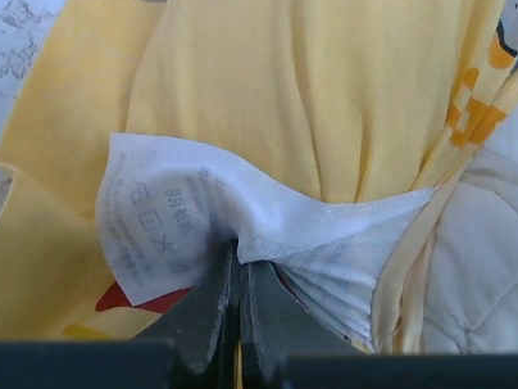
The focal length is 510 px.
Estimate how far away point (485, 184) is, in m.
0.119
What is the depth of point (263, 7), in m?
0.114
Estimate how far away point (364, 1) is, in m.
0.108
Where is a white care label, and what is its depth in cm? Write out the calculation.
Pixel: (177, 198)
Edge pixels: (96, 209), (382, 266)
Span in pixels = √((382 − 96)² + (266 − 209)²) = 292 px
True span ≈ 7.2 cm
Distance = focal length × true span / span in pixels = 510 × 7.2 / 292 = 12.6 cm
